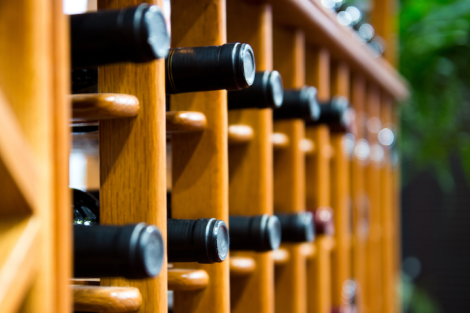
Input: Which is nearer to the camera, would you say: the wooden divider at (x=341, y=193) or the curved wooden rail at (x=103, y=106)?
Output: The curved wooden rail.
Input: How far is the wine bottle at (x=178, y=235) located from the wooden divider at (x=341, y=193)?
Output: 51 cm.
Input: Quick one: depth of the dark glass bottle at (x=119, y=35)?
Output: 42 cm.
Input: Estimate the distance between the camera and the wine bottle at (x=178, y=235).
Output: 52 cm.
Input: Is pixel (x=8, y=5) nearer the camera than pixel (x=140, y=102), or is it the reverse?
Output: Pixel (x=8, y=5).
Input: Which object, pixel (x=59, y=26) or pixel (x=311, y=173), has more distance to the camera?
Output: Pixel (x=311, y=173).
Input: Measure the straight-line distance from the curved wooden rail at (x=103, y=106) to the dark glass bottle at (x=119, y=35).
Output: 6 cm.
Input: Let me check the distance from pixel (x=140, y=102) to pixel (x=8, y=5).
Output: 13 cm.
